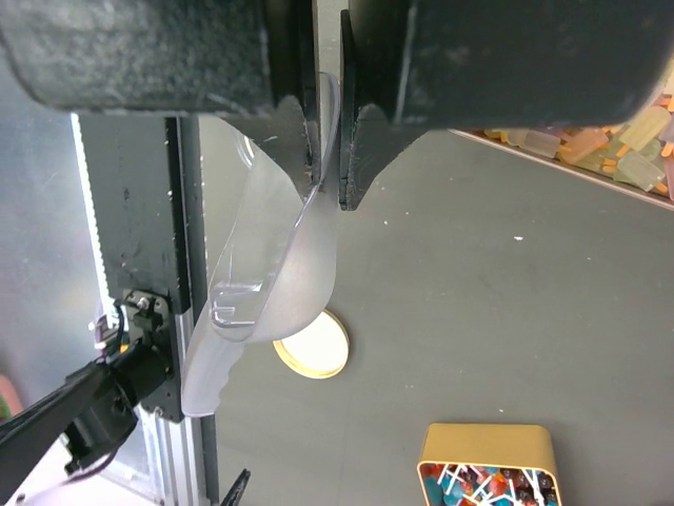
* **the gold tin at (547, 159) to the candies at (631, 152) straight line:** 2 inches
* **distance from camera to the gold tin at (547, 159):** 11 inches
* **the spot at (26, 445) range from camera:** 7 inches
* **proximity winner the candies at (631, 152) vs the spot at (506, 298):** the candies at (631, 152)
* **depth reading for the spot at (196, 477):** 24 inches
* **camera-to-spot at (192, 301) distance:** 20 inches
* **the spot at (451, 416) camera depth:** 16 inches
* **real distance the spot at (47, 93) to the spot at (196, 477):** 28 inches
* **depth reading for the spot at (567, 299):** 13 inches
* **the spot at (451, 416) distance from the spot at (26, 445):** 14 inches
